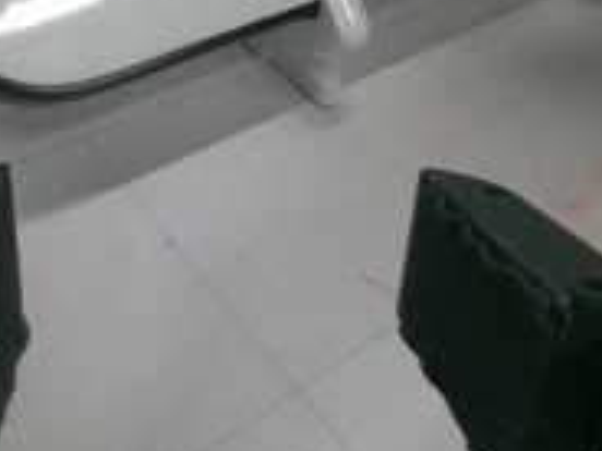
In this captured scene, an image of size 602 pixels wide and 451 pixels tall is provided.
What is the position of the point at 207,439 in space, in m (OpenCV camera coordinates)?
(-0.020, 0.046, 0.150)

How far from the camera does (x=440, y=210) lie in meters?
0.107

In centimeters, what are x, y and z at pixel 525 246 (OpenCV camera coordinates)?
(2.7, 0.3, 9.3)

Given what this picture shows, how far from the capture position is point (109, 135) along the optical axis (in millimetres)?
199

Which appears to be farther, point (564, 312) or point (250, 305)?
point (250, 305)

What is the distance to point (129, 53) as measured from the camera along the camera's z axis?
172mm

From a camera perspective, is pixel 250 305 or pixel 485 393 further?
pixel 250 305

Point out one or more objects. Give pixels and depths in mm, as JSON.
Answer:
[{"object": "white peg", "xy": [345, 8], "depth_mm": 213}]

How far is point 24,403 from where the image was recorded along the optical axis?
141 millimetres

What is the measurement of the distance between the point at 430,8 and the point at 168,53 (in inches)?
5.65

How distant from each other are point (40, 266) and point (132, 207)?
0.102 ft

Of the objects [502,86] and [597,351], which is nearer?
[597,351]

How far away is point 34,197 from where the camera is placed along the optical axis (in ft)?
0.581

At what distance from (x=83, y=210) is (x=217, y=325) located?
4.7 centimetres

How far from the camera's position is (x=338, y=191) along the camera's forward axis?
0.213 metres

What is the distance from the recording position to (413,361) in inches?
7.13

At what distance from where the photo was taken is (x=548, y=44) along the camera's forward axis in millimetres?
299
